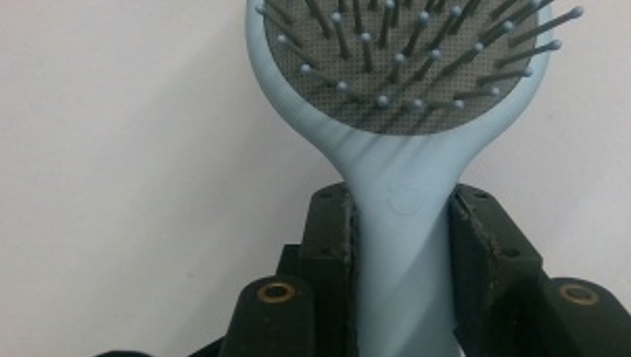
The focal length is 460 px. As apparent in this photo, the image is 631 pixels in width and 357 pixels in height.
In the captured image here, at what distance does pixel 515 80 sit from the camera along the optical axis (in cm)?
7.8

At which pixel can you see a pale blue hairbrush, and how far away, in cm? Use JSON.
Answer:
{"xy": [408, 182], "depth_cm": 8.2}

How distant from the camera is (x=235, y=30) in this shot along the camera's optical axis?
8.96 inches

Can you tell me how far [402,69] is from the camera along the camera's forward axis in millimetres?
80

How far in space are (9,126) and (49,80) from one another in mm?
28

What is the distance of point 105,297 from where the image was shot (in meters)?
0.19

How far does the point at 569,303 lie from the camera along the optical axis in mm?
62

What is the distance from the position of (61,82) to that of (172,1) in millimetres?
67

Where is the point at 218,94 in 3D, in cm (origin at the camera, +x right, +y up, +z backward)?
(-4.4, 3.8, -21.6)

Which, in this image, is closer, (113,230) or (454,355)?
(454,355)

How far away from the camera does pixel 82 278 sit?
0.640ft

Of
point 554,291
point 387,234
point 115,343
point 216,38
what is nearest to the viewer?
point 554,291

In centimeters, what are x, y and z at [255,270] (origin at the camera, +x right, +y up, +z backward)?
(-2.3, -3.7, -18.4)

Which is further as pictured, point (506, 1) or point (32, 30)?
point (32, 30)

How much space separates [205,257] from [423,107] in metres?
0.14

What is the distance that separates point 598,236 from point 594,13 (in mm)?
107

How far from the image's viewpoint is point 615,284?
159 millimetres

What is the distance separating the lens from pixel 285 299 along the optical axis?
0.07 meters
